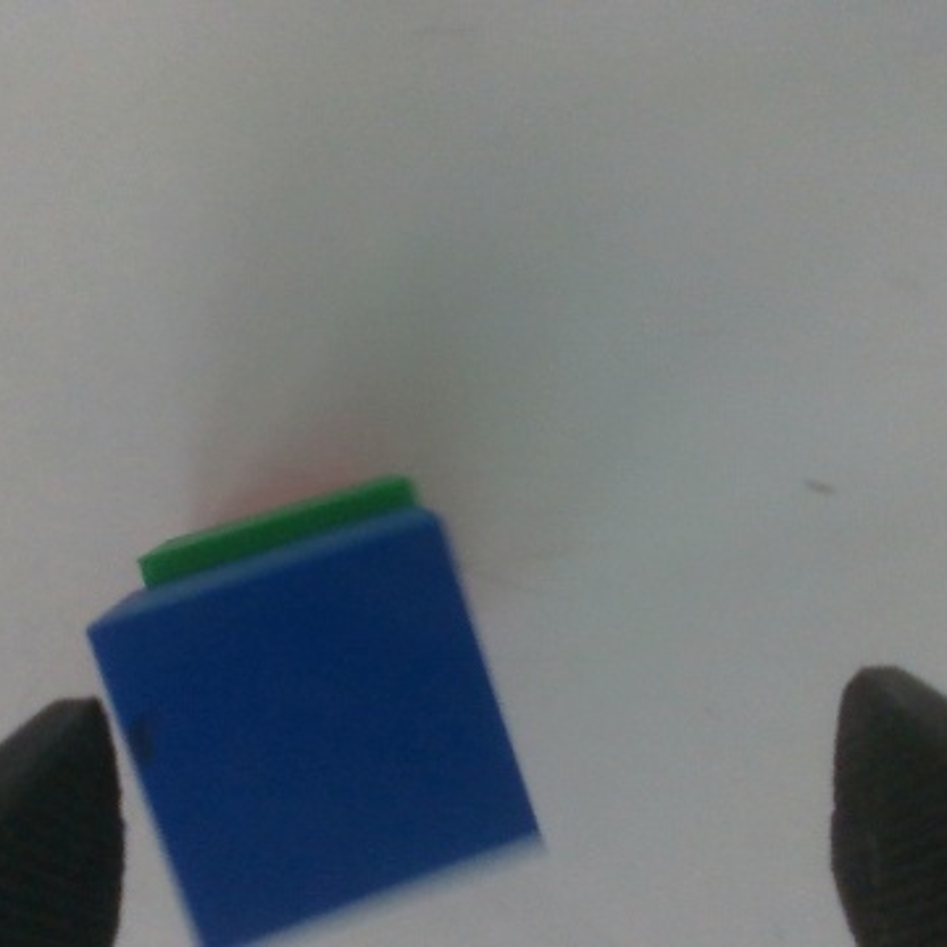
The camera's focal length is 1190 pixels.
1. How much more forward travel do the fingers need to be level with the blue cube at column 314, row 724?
0.066 m
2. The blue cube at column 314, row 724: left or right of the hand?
Left
